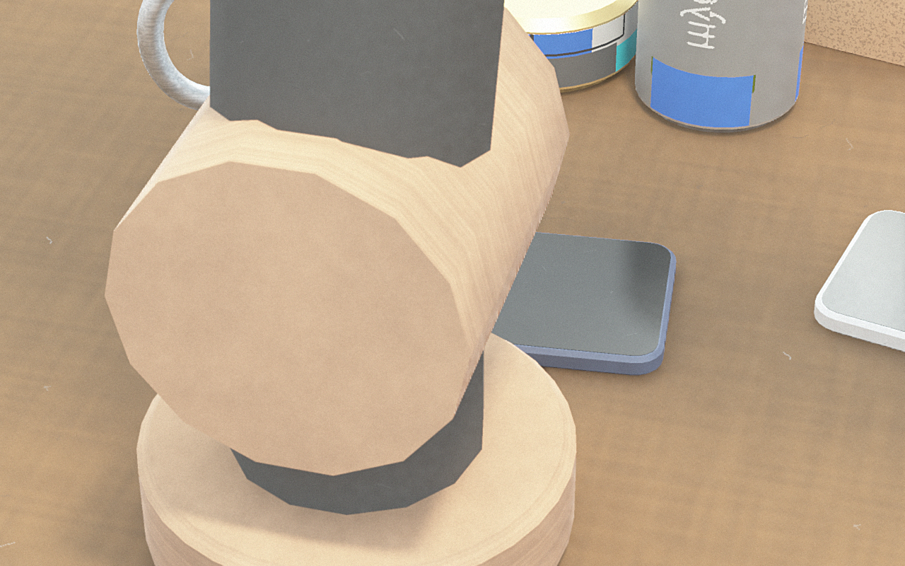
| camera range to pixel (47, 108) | 916 mm. |
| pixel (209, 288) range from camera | 609 mm. |
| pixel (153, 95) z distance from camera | 923 mm. |
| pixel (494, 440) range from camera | 695 mm. |
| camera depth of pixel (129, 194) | 866 mm. |
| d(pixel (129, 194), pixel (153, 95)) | 71 mm. |
